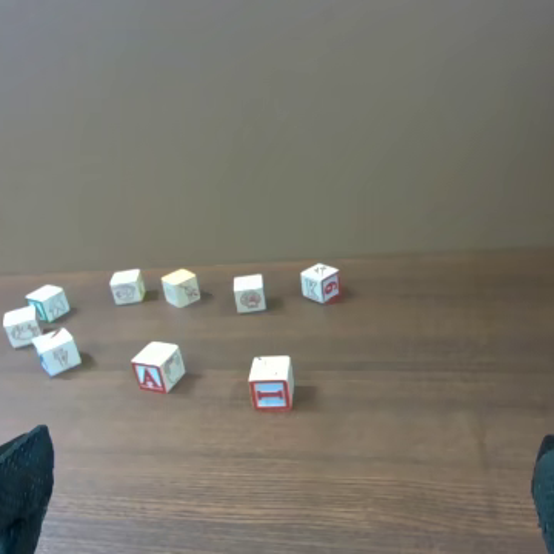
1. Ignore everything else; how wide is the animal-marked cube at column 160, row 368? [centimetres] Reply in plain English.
The animal-marked cube at column 160, row 368: about 4.6 cm.
